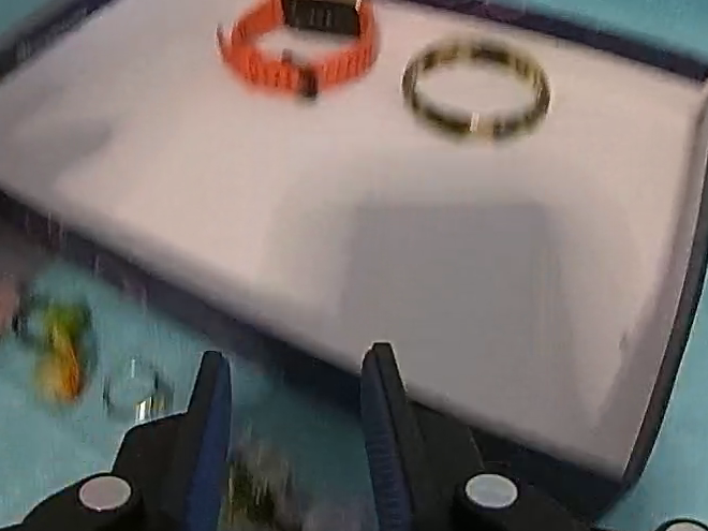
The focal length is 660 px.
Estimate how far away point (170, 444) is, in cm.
8.8
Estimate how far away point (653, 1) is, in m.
0.303
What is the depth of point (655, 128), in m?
0.242
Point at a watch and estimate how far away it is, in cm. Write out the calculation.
Pixel: (326, 10)
Endpoints: (234, 72), (371, 10)
Span in pixels = √((371 − 234)² + (72 − 10)²) = 150 px
Actual span ≈ 6.9 cm
Distance from the camera = focal length × actual span / span in pixels = 660 × 6.9 / 150 = 30.4 cm
